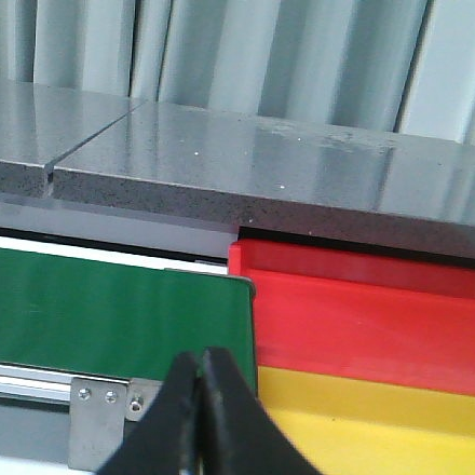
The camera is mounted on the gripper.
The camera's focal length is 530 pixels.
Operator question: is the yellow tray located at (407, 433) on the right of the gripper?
yes

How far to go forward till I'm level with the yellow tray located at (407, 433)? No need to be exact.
22 cm

